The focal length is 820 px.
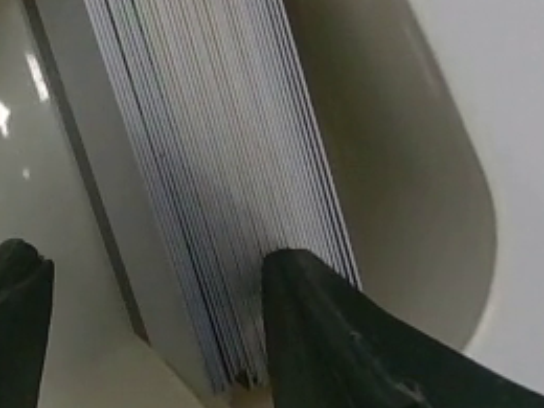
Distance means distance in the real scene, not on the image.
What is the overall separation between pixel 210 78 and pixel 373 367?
0.07 m

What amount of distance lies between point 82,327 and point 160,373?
0.03 meters

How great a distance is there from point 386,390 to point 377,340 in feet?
0.05

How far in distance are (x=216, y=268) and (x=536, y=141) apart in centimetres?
13.8

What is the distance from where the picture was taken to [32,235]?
0.19 m

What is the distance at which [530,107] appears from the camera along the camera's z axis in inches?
9.67

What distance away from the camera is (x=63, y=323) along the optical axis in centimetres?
19.7

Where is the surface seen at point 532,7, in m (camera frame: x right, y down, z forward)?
(0.073, -0.056, 0.241)

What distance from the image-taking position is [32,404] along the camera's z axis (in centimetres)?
13.1

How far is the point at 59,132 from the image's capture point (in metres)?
0.19

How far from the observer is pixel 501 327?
9.97 inches

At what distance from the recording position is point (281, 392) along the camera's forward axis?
0.13m

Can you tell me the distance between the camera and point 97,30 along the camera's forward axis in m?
0.13

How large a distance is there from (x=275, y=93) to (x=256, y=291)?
3.5cm

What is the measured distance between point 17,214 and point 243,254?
0.07 metres

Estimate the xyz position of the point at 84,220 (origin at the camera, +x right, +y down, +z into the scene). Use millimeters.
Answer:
(-45, 4, 195)

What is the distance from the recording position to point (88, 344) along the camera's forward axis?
20.1 cm

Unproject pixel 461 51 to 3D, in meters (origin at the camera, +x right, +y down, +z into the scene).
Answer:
(0.052, -0.043, 0.233)
